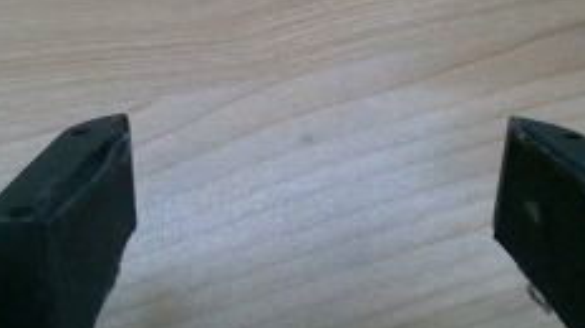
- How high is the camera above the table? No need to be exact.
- 12 centimetres.
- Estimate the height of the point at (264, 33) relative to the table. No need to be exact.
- 0 centimetres.
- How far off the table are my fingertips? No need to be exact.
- 2 centimetres.
